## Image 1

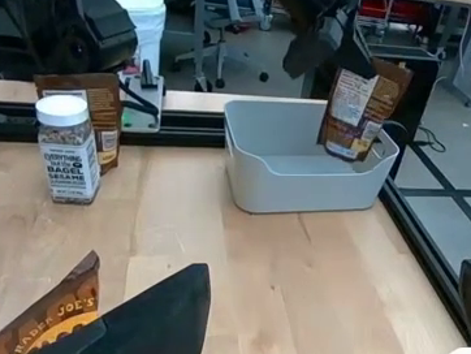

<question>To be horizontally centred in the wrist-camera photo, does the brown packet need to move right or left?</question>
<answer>Left.</answer>
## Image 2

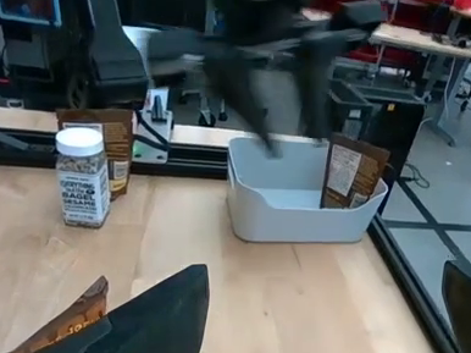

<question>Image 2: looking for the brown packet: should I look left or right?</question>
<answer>Right.</answer>
